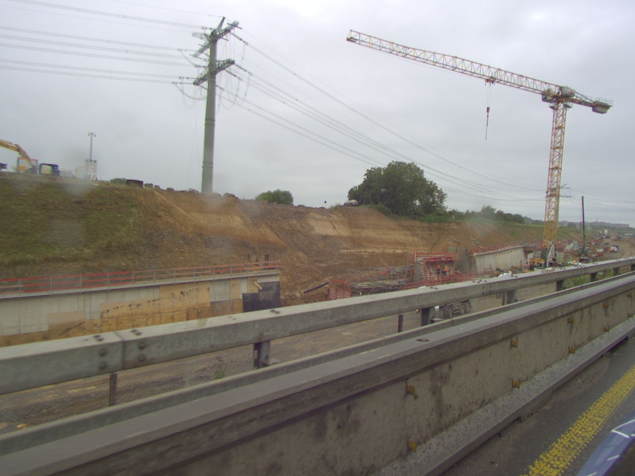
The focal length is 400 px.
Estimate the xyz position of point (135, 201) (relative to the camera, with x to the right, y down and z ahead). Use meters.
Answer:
(-21.96, -4.21, 47.32)

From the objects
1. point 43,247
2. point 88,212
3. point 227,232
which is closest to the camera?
point 43,247

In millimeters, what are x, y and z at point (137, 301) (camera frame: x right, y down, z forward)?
(-16089, 5501, 35156)

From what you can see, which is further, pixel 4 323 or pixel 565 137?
pixel 565 137

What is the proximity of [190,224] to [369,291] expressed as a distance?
79.5 feet

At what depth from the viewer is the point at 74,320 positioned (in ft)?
104

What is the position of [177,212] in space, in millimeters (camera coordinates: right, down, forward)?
(-17365, -3027, 48607)

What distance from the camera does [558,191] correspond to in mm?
77201

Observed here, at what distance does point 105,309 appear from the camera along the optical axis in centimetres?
3338

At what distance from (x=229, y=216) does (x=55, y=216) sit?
2917cm

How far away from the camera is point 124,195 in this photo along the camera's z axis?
47121 millimetres

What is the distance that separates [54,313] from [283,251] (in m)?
37.7

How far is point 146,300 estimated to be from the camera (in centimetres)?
3566

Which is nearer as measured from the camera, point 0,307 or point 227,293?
point 0,307

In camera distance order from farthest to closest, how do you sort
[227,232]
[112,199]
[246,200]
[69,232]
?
[246,200] > [227,232] > [112,199] > [69,232]

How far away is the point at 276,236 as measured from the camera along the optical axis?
68.0 meters

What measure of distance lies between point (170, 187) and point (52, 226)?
25251mm

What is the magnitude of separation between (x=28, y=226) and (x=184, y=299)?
16082 millimetres

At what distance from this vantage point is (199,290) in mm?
39009

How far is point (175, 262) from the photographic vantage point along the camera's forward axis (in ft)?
135

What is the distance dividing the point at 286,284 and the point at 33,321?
33.4 m

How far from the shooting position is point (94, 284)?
32.6 meters

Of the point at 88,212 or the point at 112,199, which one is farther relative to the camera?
the point at 112,199
